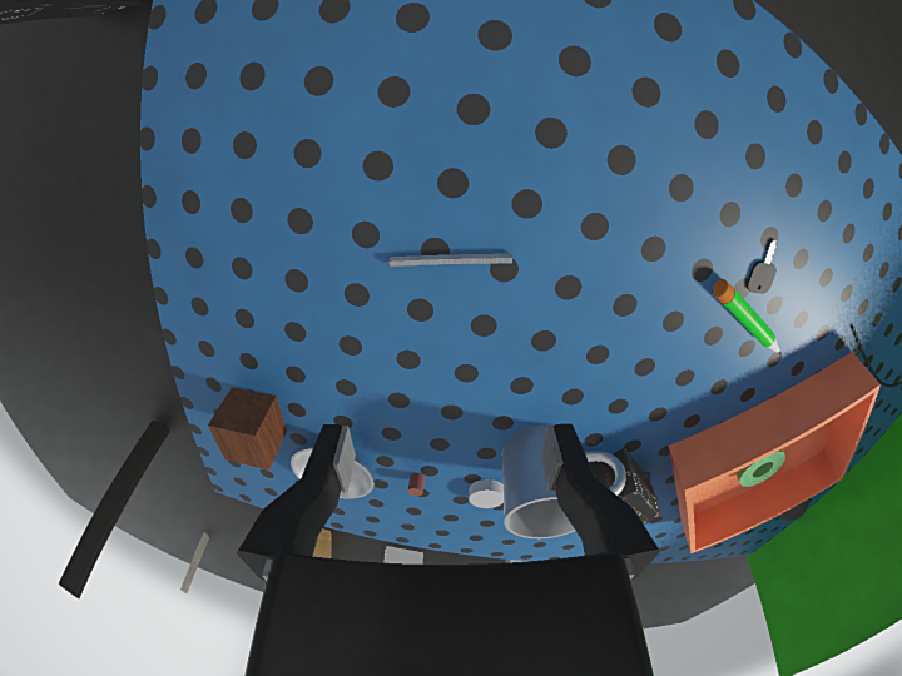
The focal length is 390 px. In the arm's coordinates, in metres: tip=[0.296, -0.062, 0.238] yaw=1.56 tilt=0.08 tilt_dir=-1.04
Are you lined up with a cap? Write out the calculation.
Cap: pixel (416, 485)
Going straight down, the gripper lands at: (462, 260)
Gap right in the image ≈ -0.043 m
Gap up in the image ≈ -0.246 m
Image right, in the arm's axes = (cos(yaw), sin(yaw)) = (cos(1.56), sin(1.56)) = (0.011, 1.000)
Image up, in the arm's axes = (-sin(yaw), cos(yaw)) = (-1.000, 0.011)
Move = gap right × image right + gap up × image up = -0.043 × (0.011, 1.000) + (-0.246) × (-1.000, 0.011) = (0.246, -0.046) m
Target = tip + move = (0.296, -0.062) + (0.246, -0.046) = (0.542, -0.108) m
Length of the move = √(0.246² + (-0.046)²) = 0.250 m
Lined up (within 0.02 m)? 0.250 ≥ 0.02, so no
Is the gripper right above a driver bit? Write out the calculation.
Driver bit: pixel (450, 259)
Going straight down, the gripper lands at: (462, 260)
Gap right in the image ≈ -0.009 m
Gap up in the image ≈ 0.000 m
Image right, in the arm's axes = (cos(yaw), sin(yaw)) = (cos(1.56), sin(1.56)) = (0.011, 1.000)
Image up, in the arm's axes = (-sin(yaw), cos(yaw)) = (-1.000, 0.011)
Move = gap right × image right + gap up × image up = -0.009 × (0.011, 1.000) + 0.000 × (-1.000, 0.011) = (0.000, -0.009) m
Target = tip + move = (0.296, -0.062) + (0.000, -0.009) = (0.296, -0.071) m
Length of the move = √(0.000² + (-0.009)²) = 0.009 m
Lined up (within 0.02 m)? 0.009 < 0.02, so yes
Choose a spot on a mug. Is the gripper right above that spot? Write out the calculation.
Mug: pixel (534, 487)
Going straight down, the gripper lands at: (462, 260)
Gap right in the image ≈ 0.063 m
Gap up in the image ≈ -0.165 m
Image right, in the arm's axes = (cos(yaw), sin(yaw)) = (cos(1.56), sin(1.56)) = (0.011, 1.000)
Image up, in the arm's axes = (-sin(yaw), cos(yaw)) = (-1.000, 0.011)
Move = gap right × image right + gap up × image up = 0.063 × (0.011, 1.000) + (-0.165) × (-1.000, 0.011) = (0.166, 0.061) m
Target = tip + move = (0.296, -0.062) + (0.166, 0.061) = (0.462, -0.001) m
Length of the move = √(0.166² + 0.061²) = 0.177 m
Lined up (within 0.02 m)? 0.177 ≥ 0.02, so no
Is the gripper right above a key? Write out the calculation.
Key: pixel (762, 273)
Going straight down, the gripper lands at: (462, 260)
Gap right in the image ≈ 0.239 m
Gap up in the image ≈ 0.008 m (measured parallel to the ground, though from here the point appears below the landing spot)
Image right, in the arm's axes = (cos(yaw), sin(yaw)) = (cos(1.56), sin(1.56)) = (0.011, 1.000)
Image up, in the arm's axes = (-sin(yaw), cos(yaw)) = (-1.000, 0.011)
Move = gap right × image right + gap up × image up = 0.239 × (0.011, 1.000) + 0.008 × (-1.000, 0.011) = (-0.005, 0.239) m
Target = tip + move = (0.296, -0.062) + (-0.005, 0.239) = (0.291, 0.177) m
Length of the move = √((-0.005)² + 0.239²) = 0.239 m
Lined up (within 0.02 m)? 0.239 ≥ 0.02, so no
